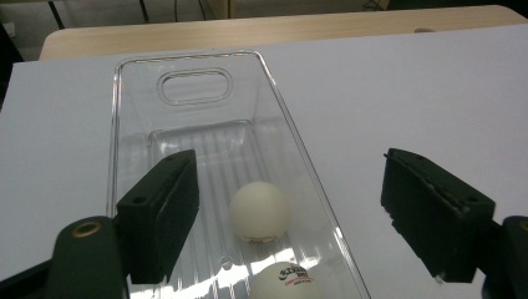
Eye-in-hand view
Query: Should the tray located at (198,102) go down or up in the frame in order to reach the white ball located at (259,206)?
Result: Down
Query: Is the white ball narrower than 60mm or not? True or false?
Result: True
